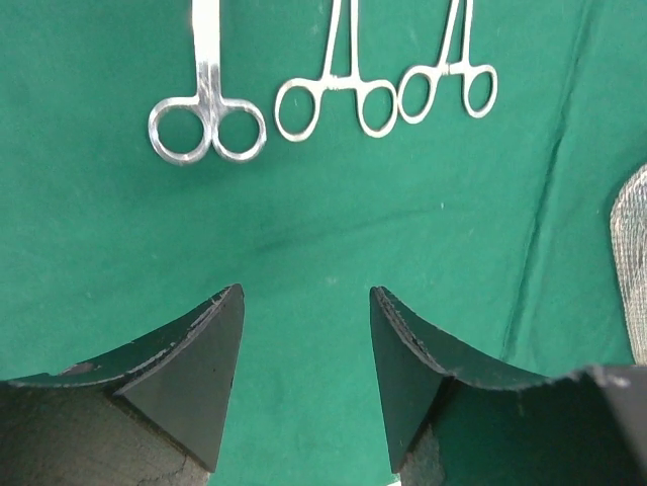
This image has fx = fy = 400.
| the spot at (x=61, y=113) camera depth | 6.3 inches |
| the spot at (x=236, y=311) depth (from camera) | 5.4 inches |
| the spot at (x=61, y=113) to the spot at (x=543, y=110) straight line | 10.9 inches |
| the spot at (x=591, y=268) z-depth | 14.6 inches |
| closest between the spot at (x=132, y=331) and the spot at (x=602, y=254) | The spot at (x=132, y=331) |
